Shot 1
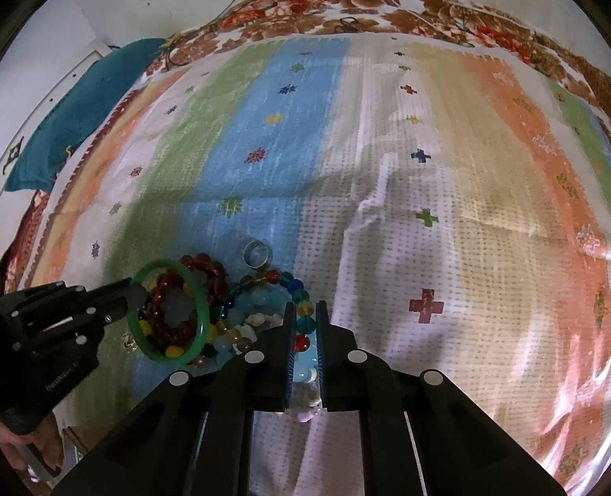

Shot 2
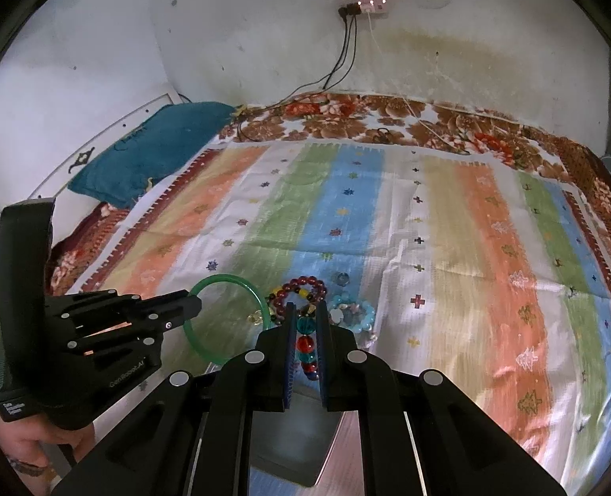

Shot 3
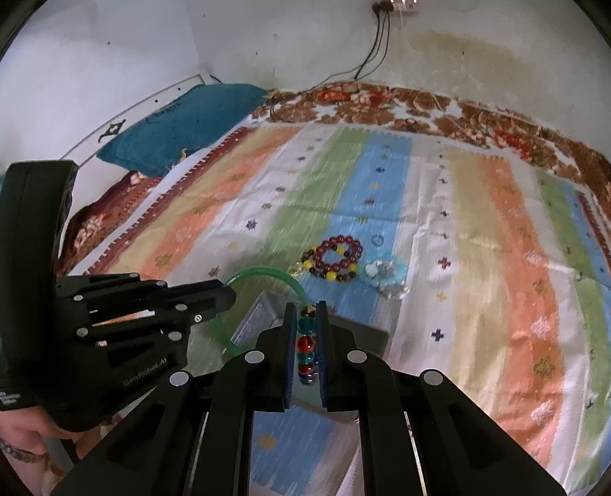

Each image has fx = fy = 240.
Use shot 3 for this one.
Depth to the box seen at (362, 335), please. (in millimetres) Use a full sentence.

The depth of the box seen at (362, 335) is 216 millimeters.

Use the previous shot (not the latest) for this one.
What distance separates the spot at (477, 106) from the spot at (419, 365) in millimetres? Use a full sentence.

In the real scene, the spot at (477, 106) and the spot at (419, 365) are separated by 908 millimeters, point to point.

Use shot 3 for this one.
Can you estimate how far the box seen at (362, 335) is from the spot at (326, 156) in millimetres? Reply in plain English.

Straight-line distance, the spot at (326, 156) to the box seen at (362, 335): 459 millimeters.

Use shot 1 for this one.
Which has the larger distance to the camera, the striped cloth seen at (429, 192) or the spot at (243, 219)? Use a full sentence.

Of the striped cloth seen at (429, 192) and the spot at (243, 219), the more distant from the viewpoint is the spot at (243, 219).

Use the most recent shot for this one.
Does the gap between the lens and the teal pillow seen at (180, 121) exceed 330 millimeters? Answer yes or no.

Yes.

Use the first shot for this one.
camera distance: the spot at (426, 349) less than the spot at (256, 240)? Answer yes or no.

Yes.

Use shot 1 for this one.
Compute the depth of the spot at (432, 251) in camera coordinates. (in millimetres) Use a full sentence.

By my estimate, the spot at (432, 251) is 134 millimeters from the camera.

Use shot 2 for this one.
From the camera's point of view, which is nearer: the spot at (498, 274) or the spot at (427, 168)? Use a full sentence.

Measured from the camera, the closer of the spot at (498, 274) and the spot at (427, 168) is the spot at (498, 274).

